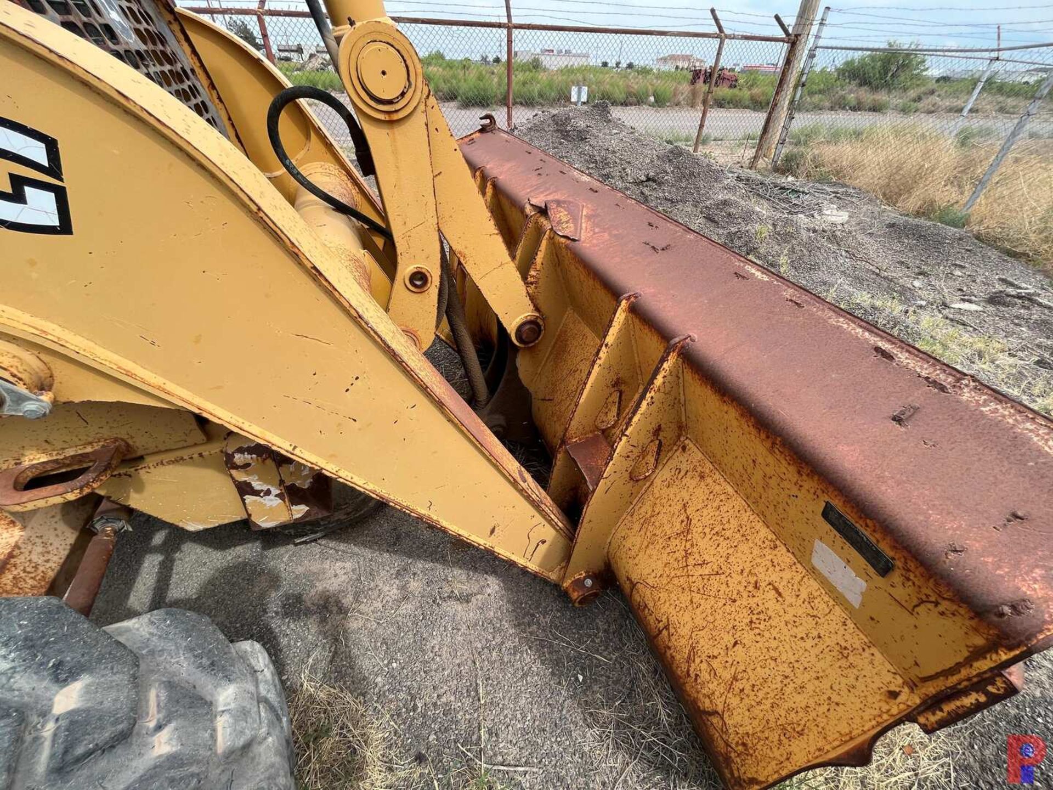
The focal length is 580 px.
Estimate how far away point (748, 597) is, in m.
1.645
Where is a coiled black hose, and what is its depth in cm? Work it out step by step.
Pixel: (354, 139)
Opposite edges: (284, 90), (386, 238)
Size in pixels = √((386 - 284)² + (238 - 90)²) = 180 px
Actual size ≈ 59.1 cm
Depth = focal length · actual size / size in pixels = 580 · 59.1 / 180 = 190.4 cm
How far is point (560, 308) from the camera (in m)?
2.372
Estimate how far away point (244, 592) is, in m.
2.259
